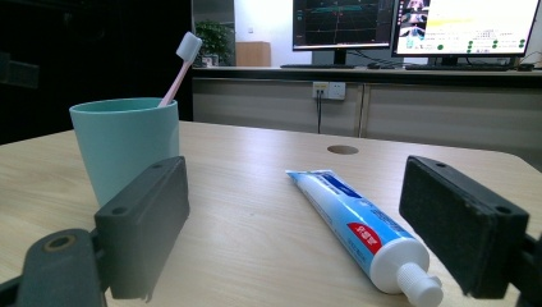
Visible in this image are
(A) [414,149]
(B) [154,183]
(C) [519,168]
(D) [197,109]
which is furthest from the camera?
(D) [197,109]

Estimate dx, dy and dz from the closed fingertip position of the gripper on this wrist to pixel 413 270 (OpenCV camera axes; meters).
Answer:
(0.068, 0.055, 0.036)

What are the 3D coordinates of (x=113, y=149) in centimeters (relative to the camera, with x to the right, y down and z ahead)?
(-12.1, -0.4, 21.4)

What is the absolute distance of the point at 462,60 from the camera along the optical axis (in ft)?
4.744

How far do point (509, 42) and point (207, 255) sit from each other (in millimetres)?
1684

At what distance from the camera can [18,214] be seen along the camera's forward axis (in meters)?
0.259

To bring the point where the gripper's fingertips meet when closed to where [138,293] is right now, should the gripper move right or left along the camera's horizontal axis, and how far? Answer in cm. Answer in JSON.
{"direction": "left", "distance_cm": 4.1}

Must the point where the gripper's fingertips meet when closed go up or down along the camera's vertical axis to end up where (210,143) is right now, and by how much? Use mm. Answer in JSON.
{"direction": "up", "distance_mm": 26}

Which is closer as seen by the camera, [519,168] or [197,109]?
[519,168]

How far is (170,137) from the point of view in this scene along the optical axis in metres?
0.239

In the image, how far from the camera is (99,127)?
0.207m

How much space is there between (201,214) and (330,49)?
5.472 ft

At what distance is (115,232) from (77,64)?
1484 millimetres

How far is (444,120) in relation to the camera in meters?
1.283

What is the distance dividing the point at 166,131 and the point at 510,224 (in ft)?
0.737

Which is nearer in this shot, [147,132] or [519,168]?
[147,132]

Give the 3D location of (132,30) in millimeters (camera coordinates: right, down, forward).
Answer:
(-636, -573, 1272)

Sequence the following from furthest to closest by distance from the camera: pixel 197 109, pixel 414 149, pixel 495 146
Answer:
pixel 197 109 → pixel 495 146 → pixel 414 149

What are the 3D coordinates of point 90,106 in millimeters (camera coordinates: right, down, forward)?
(-164, -43, 251)

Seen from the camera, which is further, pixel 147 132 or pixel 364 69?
pixel 364 69

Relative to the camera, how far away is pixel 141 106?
0.282 m

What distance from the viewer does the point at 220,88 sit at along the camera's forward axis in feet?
5.314

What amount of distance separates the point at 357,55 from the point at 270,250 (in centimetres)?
176.7

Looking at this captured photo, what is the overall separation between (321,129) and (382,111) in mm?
319

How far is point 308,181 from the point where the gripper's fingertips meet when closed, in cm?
17.4

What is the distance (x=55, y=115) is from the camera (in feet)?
3.828

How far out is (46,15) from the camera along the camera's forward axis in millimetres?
1103
